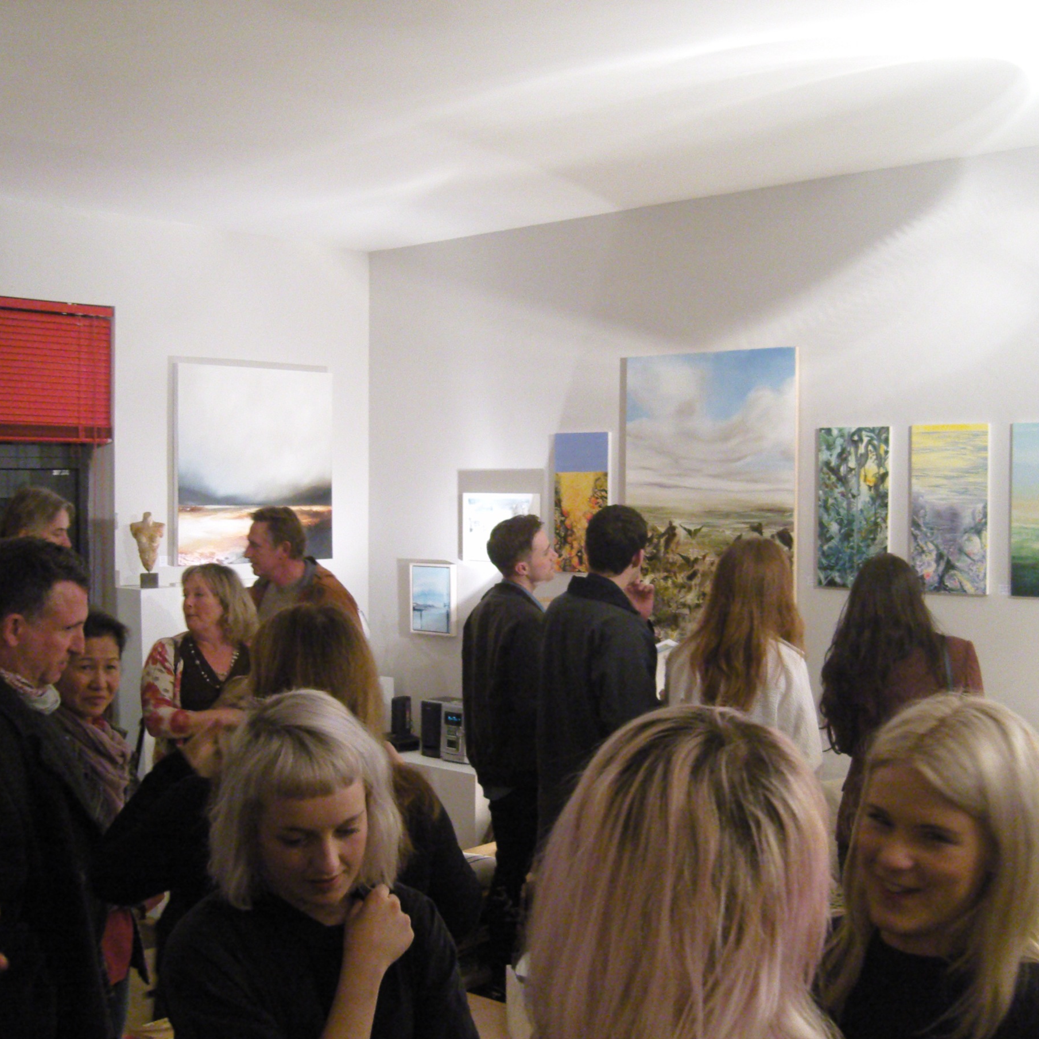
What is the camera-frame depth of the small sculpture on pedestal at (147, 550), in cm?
583.0
